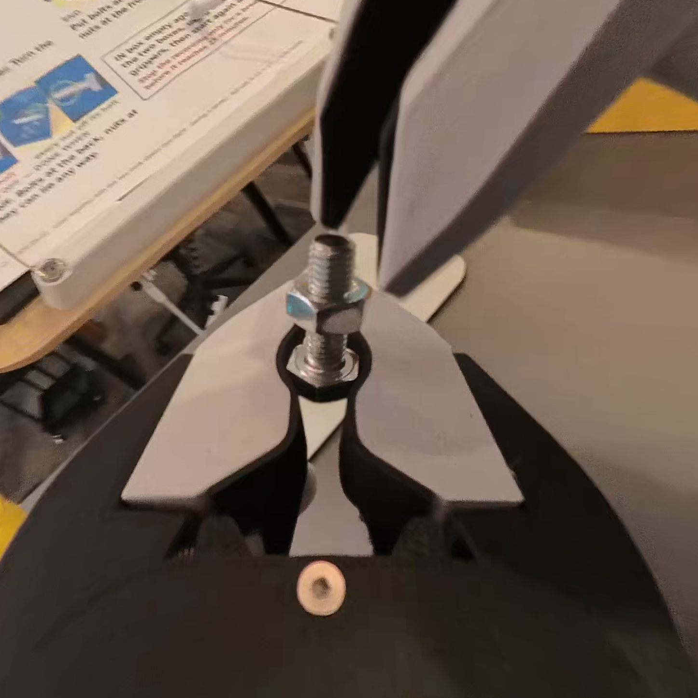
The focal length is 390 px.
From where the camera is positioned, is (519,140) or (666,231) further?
(666,231)

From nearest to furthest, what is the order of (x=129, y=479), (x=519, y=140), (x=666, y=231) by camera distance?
(x=519, y=140)
(x=129, y=479)
(x=666, y=231)

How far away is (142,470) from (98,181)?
0.607ft

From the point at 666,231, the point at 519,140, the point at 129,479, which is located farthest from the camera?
the point at 666,231

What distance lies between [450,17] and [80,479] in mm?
86

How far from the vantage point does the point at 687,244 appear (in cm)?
23.9

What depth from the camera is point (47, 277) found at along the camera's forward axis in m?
0.163

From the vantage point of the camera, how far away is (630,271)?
245 millimetres

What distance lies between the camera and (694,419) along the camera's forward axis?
0.188 m

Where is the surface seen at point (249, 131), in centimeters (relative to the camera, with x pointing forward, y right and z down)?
(18.5, -5.2, -11.2)

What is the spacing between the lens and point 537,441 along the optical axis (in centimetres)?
7.7

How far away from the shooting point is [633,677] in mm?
49

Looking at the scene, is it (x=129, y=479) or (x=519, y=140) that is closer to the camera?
(x=519, y=140)

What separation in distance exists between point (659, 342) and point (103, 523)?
25.2cm

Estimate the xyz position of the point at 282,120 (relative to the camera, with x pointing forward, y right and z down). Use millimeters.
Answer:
(198, -37, -125)

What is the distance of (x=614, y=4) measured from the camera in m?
0.035

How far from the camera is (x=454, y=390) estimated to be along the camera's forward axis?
0.283 ft

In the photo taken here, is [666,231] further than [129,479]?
Yes

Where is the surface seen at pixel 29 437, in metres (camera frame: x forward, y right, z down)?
(2.011, -1.723, 0.458)

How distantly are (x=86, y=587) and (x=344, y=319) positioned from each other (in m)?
0.058

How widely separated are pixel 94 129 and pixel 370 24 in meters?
0.197

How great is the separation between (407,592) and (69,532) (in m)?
0.050

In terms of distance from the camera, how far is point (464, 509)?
66 mm
